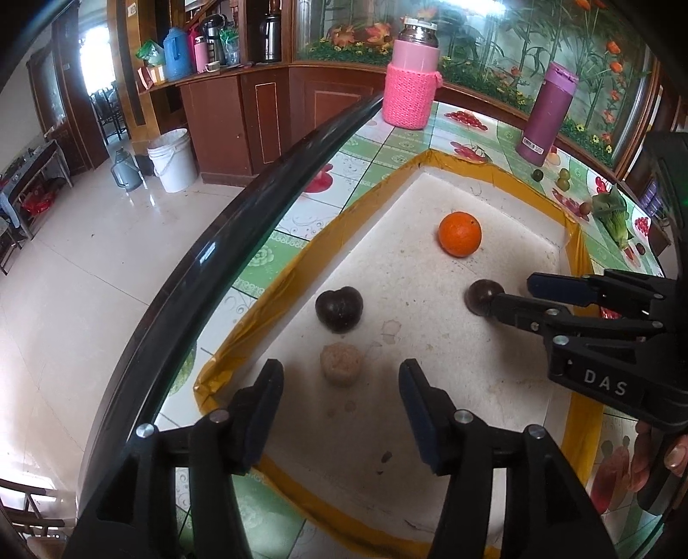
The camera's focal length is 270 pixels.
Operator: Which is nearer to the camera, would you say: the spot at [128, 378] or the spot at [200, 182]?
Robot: the spot at [128, 378]
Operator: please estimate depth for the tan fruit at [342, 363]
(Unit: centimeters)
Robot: 12.9 cm
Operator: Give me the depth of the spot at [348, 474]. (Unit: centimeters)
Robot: 10.9 cm
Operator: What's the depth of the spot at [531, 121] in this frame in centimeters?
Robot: 30.2 cm
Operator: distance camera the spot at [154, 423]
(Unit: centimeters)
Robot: 11.3 cm
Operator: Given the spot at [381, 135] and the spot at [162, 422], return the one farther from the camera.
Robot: the spot at [381, 135]
